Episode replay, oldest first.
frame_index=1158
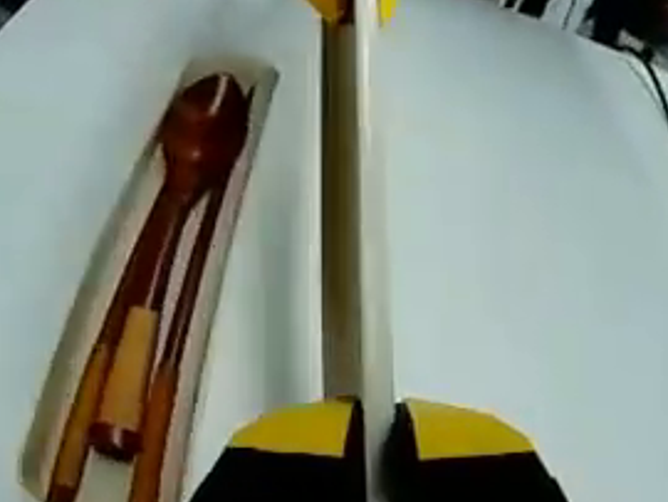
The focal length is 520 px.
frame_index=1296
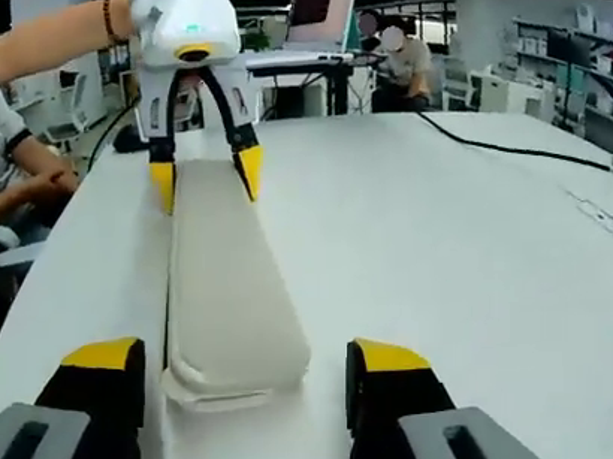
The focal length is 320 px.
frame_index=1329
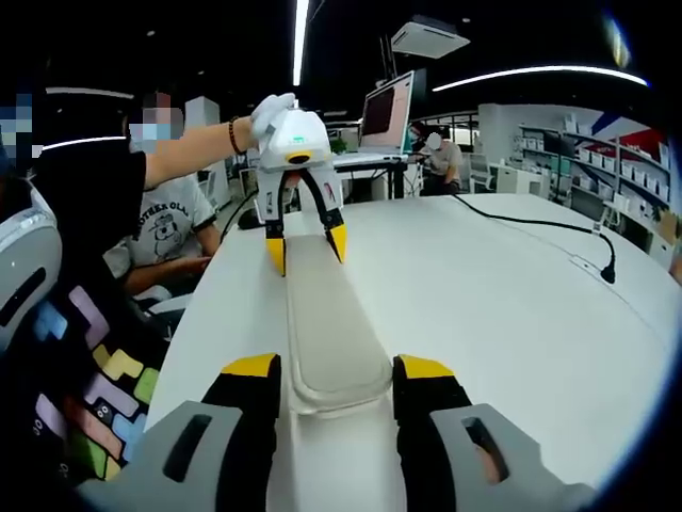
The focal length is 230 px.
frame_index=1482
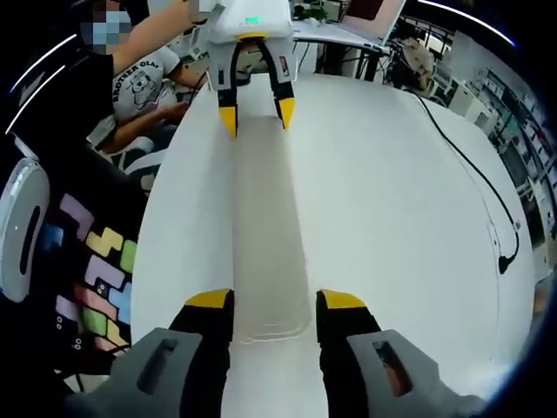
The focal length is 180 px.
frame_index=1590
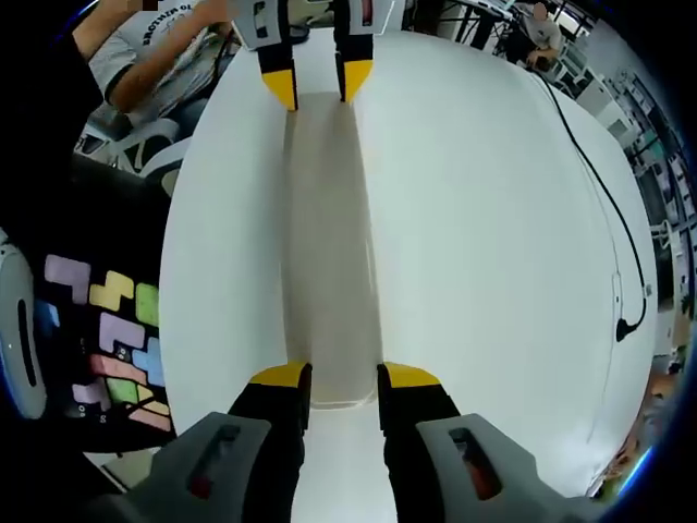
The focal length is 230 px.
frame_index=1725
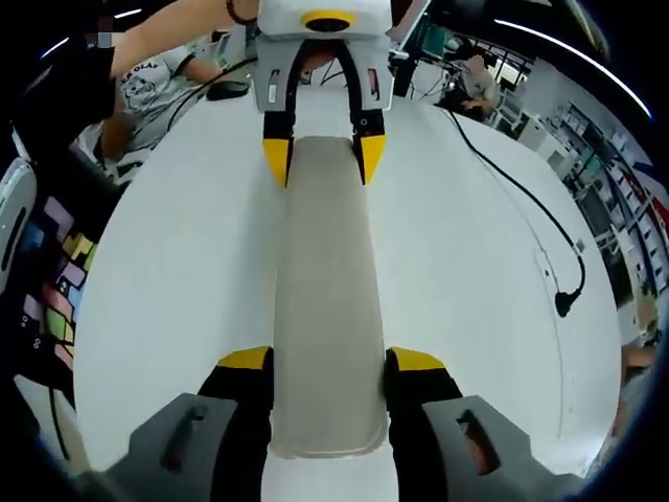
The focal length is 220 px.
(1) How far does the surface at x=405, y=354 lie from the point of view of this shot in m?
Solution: 0.092m.
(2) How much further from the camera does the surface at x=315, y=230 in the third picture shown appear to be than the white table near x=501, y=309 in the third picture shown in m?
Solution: 0.231m.
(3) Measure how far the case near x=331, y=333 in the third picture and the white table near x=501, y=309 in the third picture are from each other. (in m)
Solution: 0.169m.
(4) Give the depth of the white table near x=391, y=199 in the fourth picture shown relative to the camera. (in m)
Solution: 0.191m.
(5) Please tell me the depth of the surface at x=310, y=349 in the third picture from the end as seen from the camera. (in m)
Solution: 0.122m.
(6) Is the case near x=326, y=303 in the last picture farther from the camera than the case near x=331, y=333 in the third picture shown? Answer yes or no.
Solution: No.
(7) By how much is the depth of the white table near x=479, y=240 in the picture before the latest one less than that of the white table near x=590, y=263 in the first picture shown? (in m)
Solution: 0.118m.
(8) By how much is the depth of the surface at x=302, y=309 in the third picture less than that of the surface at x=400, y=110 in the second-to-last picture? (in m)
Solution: 0.033m.
